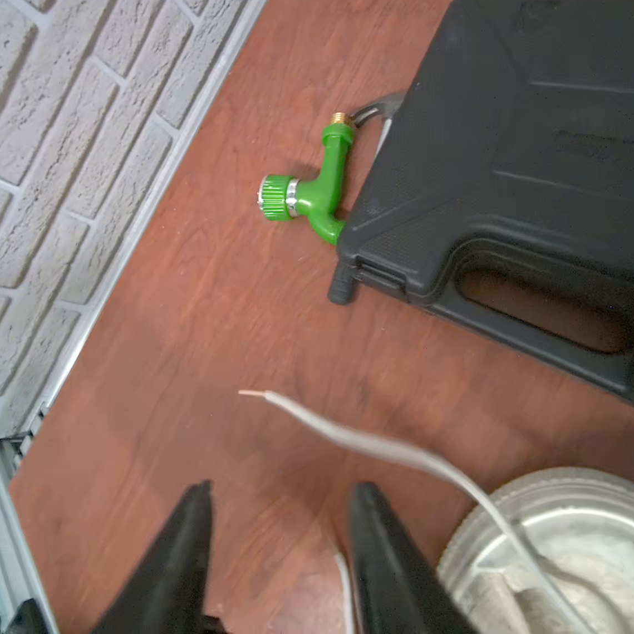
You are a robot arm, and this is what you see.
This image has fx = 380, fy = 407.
(1) Choose left or right: which side of the black plastic case at (608,155) is the hand on in the photo?
[A] left
[B] right
Solution: [A]
(2) To place the green hose nozzle at (289,196) at the black plastic case at (608,155), which direction across the image would it travel, left or right?
[A] right
[B] left
Solution: [A]
(3) Considering only vertical motion in the image, which direction moves the gripper toward the green hose nozzle at (289,196)?
[A] down
[B] up
Solution: [B]
(4) To get the green hose nozzle at (289,196) over to the black plastic case at (608,155), would it have to move closer to the camera or farther from the camera?
[A] farther
[B] closer
Solution: [B]
